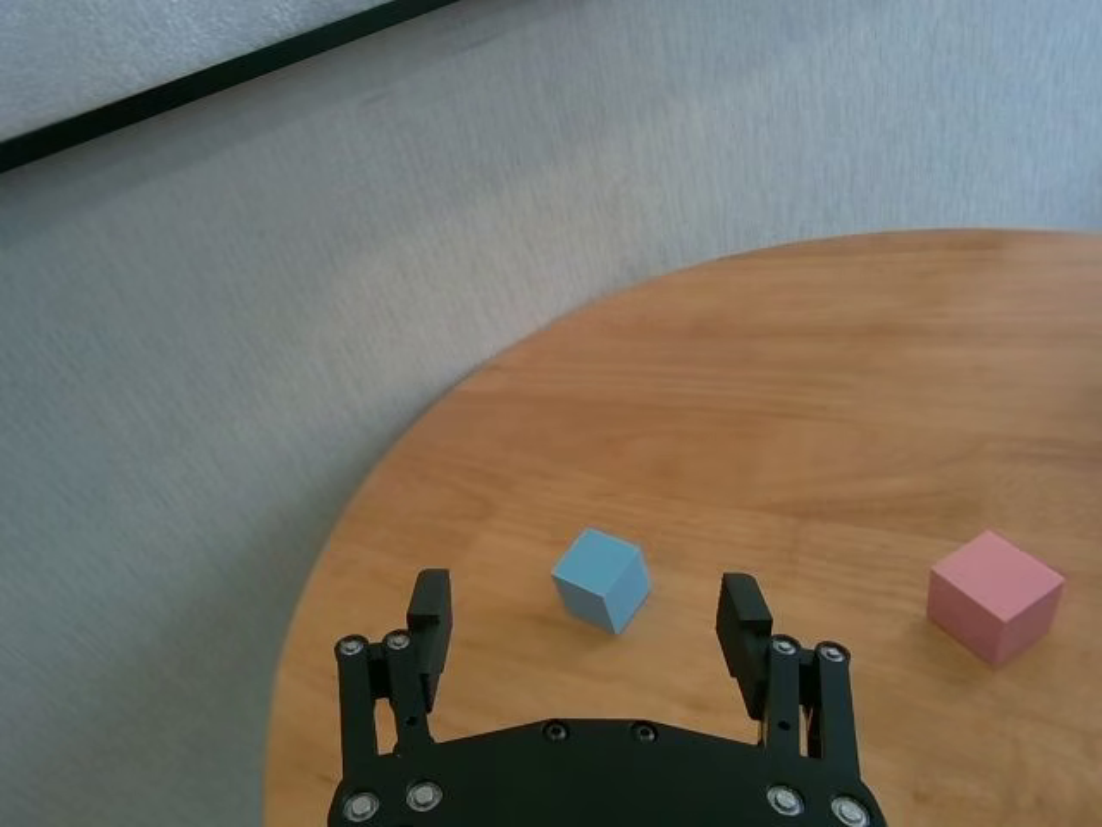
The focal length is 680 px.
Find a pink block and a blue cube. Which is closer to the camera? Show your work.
Pink block: at (992, 593), depth ≈ 24.0 cm
Blue cube: at (603, 578), depth ≈ 29.5 cm
Depths: 24.0 < 29.5
Closer to the camera: pink block
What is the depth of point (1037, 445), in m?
0.323
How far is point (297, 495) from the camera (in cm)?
49.8
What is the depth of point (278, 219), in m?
0.420
